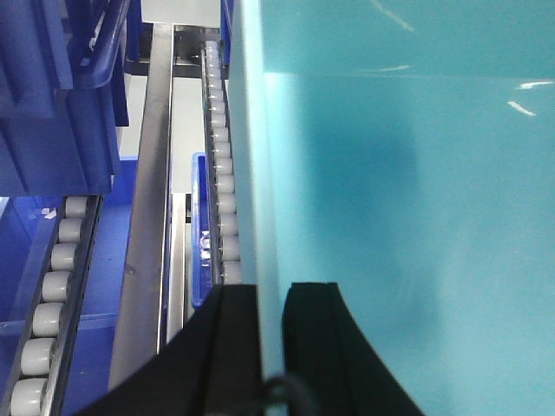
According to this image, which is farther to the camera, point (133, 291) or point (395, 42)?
point (133, 291)

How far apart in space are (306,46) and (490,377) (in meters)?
0.189

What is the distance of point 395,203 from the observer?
213 mm

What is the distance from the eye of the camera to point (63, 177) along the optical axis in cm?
47.9

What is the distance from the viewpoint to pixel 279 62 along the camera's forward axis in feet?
0.797

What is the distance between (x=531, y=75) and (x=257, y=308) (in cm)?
20.8

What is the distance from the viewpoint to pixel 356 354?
0.082 meters

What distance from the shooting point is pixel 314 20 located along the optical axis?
236mm

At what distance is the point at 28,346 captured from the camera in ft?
1.244

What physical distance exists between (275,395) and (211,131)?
1.902 ft

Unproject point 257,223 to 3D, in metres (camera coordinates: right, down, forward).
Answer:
(-0.003, 0.009, 0.113)

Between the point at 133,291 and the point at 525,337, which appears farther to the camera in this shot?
the point at 133,291

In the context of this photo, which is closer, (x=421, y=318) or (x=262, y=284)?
(x=262, y=284)

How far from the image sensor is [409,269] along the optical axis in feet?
0.697

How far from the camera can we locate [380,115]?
22.1 centimetres

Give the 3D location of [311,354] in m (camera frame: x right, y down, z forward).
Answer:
(0.008, 0.031, 0.082)

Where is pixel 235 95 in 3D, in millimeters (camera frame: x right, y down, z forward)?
(-12, -35, 160)

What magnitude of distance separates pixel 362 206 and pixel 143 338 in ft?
0.757

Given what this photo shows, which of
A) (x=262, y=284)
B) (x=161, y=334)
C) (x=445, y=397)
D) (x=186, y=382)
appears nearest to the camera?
(x=186, y=382)

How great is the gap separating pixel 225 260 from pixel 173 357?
391 millimetres

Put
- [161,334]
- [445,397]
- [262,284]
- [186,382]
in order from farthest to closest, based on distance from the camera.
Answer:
1. [161,334]
2. [445,397]
3. [262,284]
4. [186,382]

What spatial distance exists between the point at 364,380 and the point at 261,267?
0.038 metres

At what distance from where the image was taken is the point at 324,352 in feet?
0.270
